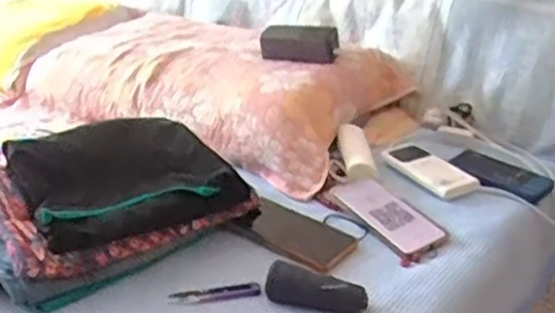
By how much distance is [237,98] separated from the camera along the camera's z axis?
3.436 feet

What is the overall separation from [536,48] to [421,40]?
0.197m

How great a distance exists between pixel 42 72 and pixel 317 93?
0.573 meters

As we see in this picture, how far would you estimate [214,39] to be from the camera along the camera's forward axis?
1250mm

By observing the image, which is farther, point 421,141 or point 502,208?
point 421,141

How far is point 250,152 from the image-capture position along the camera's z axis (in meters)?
1.000

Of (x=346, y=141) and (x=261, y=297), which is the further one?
(x=346, y=141)

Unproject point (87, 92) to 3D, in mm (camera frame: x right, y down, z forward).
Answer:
(-336, -112, 1187)

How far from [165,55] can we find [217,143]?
0.796ft

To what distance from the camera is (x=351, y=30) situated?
4.287 feet

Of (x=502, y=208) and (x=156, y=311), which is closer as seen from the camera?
(x=156, y=311)

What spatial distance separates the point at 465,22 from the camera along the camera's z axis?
3.726 ft

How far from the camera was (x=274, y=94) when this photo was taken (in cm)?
102.8

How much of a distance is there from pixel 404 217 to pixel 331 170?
14.8 centimetres

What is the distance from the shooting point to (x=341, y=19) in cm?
131.9

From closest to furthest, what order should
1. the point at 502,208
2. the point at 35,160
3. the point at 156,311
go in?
the point at 156,311 → the point at 35,160 → the point at 502,208

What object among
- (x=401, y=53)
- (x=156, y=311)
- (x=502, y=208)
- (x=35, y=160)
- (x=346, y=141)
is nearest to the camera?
(x=156, y=311)

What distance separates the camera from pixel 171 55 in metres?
1.188

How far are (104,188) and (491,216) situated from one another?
0.507 meters

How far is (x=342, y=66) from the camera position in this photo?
3.675ft

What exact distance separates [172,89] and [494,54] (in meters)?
0.550

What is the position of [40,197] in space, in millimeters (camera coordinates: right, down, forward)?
(-274, 48, 773)

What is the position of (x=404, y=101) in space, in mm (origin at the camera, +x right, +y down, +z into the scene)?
(234, -101, 1238)
